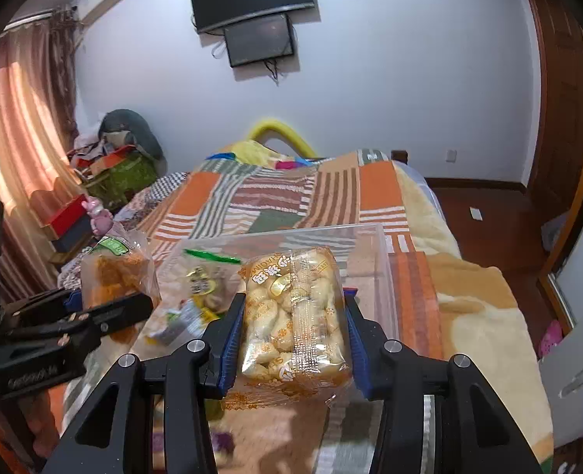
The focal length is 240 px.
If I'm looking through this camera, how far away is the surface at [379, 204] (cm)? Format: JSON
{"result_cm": 48.9}
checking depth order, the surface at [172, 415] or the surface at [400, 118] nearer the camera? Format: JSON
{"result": "surface at [172, 415]"}
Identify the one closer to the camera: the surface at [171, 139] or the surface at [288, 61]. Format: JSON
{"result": "surface at [288, 61]"}
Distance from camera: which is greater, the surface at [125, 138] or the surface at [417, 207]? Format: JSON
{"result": "surface at [125, 138]"}
